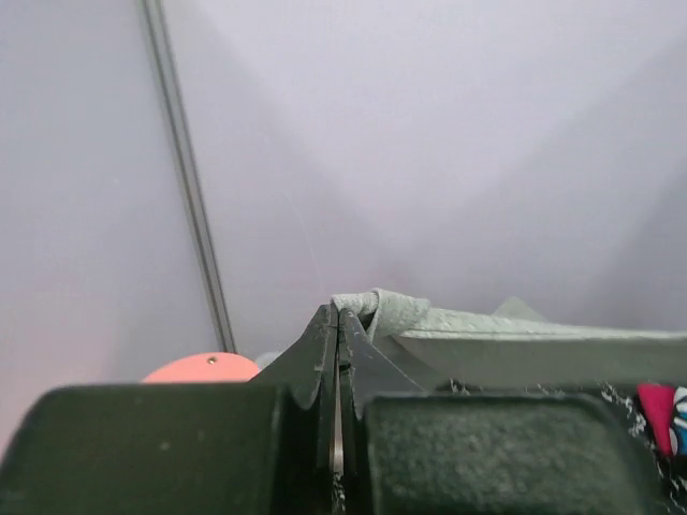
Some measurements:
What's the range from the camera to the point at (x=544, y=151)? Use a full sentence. The z-distance from the camera to the point at (x=544, y=151) is 79.5cm.
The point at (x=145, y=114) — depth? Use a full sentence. From where the picture was taken, the point at (x=145, y=114) is about 65.8cm away.
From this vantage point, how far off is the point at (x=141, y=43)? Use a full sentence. The point at (x=141, y=43) sits 65.0cm from the camera.
